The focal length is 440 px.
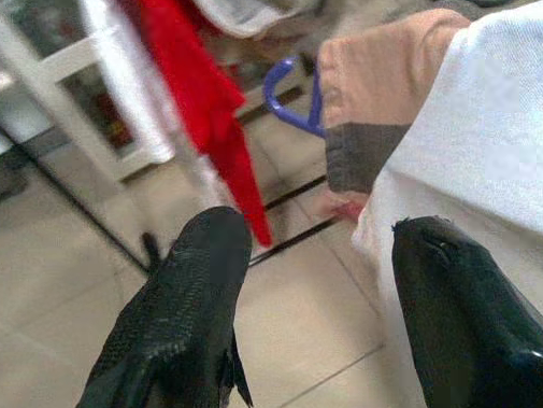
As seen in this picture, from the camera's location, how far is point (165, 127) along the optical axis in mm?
612

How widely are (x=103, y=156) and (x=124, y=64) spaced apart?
0.698 metres

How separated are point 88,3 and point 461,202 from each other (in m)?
0.483

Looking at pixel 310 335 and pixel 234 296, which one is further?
pixel 310 335

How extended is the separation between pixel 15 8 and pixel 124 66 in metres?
0.609

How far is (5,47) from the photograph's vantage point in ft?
3.079

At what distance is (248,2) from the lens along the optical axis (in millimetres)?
751

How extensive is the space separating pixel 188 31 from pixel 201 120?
119 mm

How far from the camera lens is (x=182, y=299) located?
0.067 m

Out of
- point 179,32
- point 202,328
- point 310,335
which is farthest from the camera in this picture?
point 310,335

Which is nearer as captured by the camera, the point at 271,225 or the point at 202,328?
the point at 202,328

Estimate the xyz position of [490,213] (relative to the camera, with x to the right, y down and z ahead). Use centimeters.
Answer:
(10.0, 0.4, 19.6)

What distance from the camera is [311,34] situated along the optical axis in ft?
2.375

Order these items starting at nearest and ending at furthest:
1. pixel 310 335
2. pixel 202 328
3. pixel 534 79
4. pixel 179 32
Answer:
1. pixel 202 328
2. pixel 534 79
3. pixel 179 32
4. pixel 310 335

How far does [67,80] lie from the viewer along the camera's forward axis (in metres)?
1.062

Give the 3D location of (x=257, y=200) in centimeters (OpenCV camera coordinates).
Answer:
(-2.6, -0.5, 79.7)

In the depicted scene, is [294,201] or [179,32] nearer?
[179,32]

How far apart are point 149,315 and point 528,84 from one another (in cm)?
17.8

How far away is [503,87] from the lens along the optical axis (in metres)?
0.181

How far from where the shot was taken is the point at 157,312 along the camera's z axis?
6.4 centimetres

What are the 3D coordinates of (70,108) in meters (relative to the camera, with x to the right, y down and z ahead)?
(-0.491, -0.233, 1.069)

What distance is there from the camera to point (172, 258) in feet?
0.247

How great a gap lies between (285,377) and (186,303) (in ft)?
2.898
